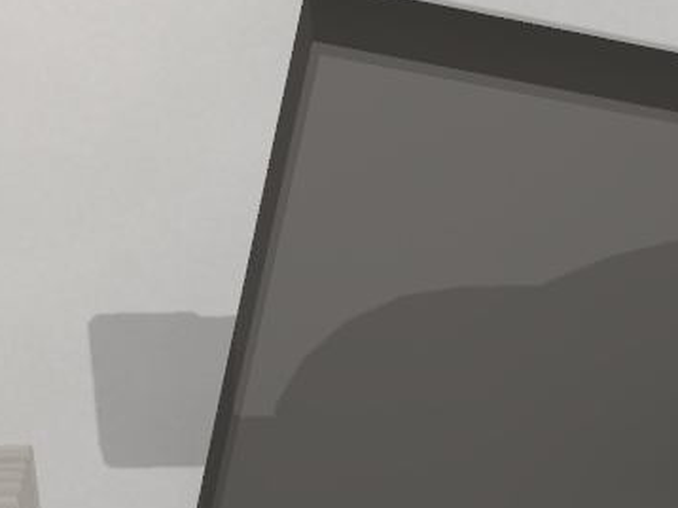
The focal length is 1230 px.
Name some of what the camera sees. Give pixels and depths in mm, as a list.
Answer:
- box [512,347]: 120 mm

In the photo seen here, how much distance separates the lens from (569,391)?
4.84 inches

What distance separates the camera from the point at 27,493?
0.114 m

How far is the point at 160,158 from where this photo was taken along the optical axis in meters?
0.133

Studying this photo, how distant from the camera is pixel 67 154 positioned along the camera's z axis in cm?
13.3

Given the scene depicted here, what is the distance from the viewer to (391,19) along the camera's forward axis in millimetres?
117

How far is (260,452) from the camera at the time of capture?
125mm

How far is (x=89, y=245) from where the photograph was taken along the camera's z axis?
0.138 metres
